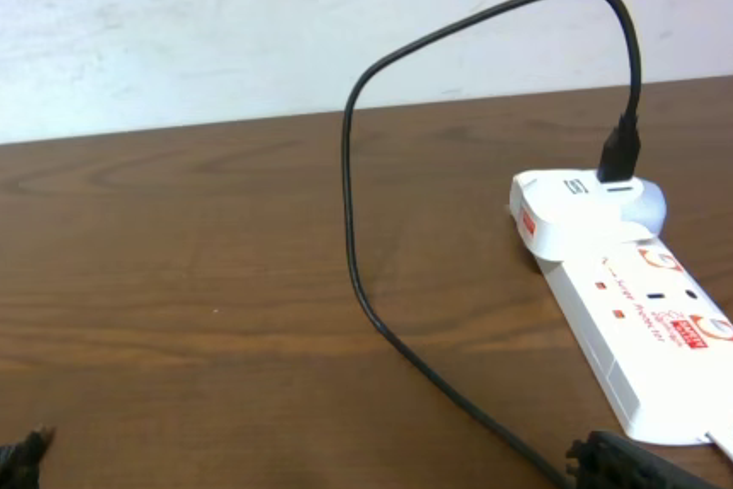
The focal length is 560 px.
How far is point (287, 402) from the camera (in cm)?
28.1
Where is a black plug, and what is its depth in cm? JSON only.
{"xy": [619, 159], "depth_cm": 28.9}
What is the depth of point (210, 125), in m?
0.59
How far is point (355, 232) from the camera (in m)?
0.39
